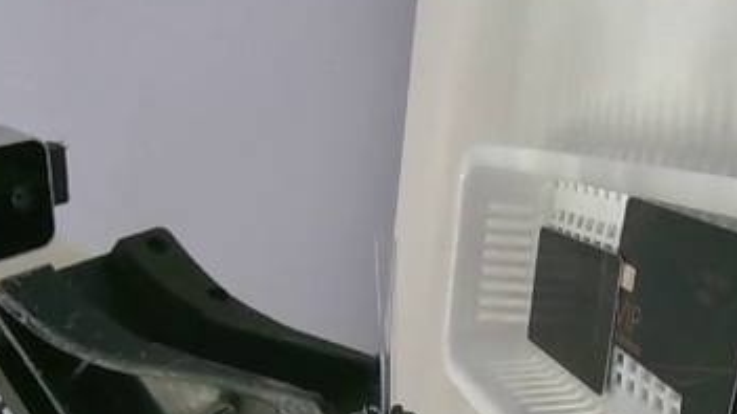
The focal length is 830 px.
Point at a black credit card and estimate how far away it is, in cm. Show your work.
Position in the image: (572, 303)
Opposite edges: (565, 368), (581, 241)
Size in the image = √((581 − 565)² + (368 − 241)²) = 128 px
True size ≈ 5.3 cm
Depth = focal length × true size ÷ size in the image = 830 × 5.3 ÷ 128 = 34.4 cm
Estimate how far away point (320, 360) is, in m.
0.247
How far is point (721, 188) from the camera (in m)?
0.183
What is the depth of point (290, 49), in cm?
67.1
